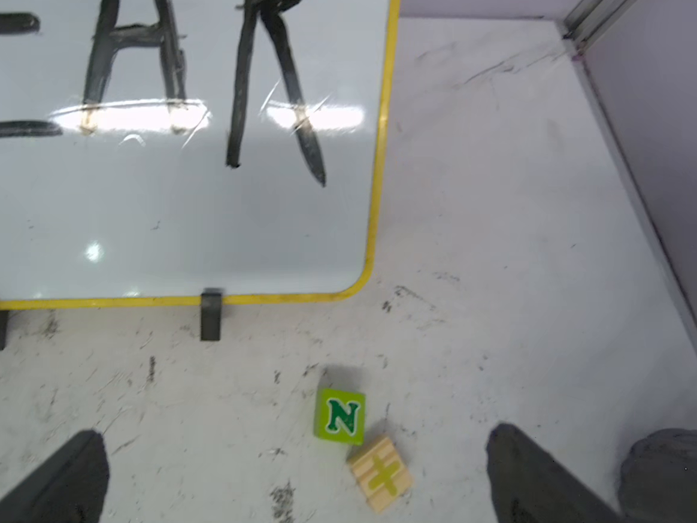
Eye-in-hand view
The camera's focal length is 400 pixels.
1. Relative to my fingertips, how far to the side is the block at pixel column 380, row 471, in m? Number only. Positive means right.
+0.055
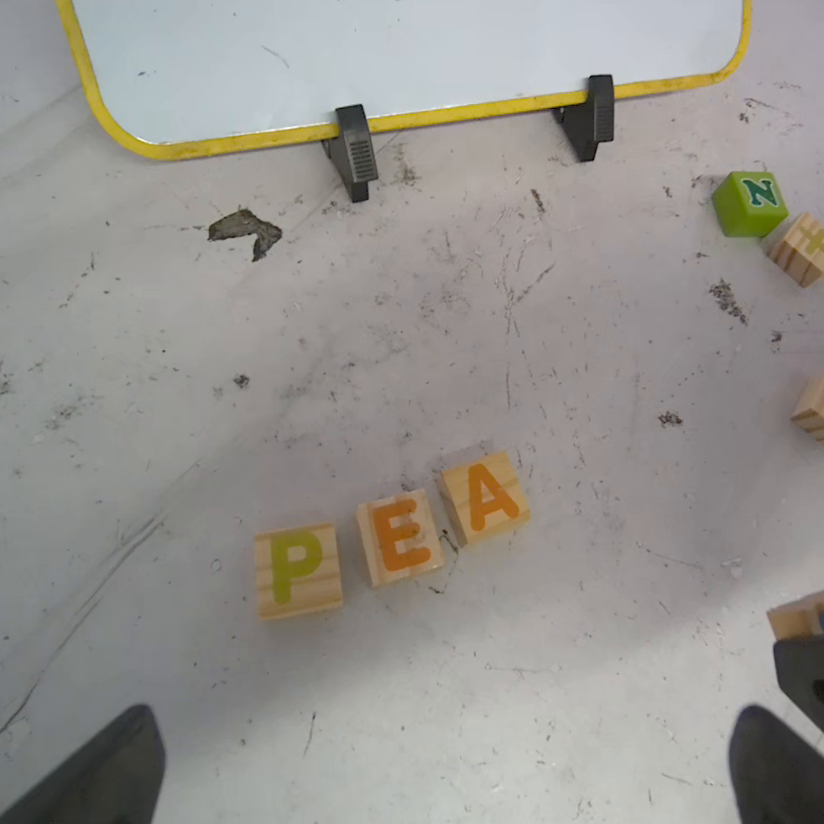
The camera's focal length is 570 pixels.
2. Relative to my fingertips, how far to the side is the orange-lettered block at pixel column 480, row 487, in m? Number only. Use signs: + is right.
+0.011
